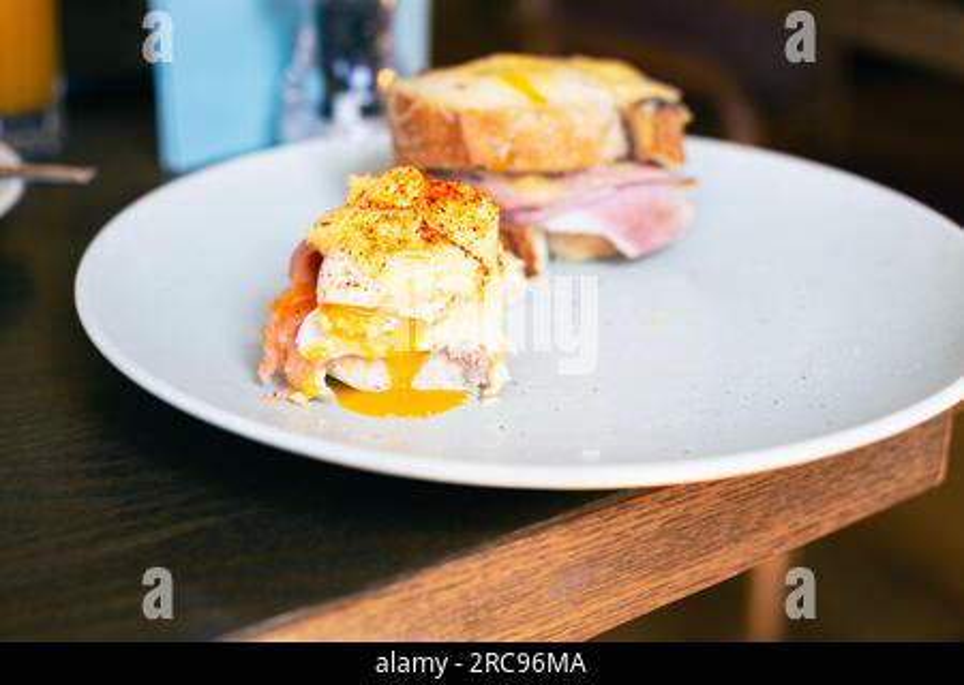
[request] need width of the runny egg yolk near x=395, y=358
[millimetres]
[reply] My estimate is 41 mm.
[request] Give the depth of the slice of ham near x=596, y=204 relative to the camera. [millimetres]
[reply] I'd estimate 737 mm.
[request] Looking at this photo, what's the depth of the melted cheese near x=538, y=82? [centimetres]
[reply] 75.3 cm or so.
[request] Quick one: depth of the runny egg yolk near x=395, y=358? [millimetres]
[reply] Somewhere near 606 mm.
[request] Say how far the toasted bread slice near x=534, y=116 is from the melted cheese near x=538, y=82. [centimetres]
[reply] 3.2 cm
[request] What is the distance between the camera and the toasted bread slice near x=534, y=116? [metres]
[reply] It's roughly 0.724 m from the lens.
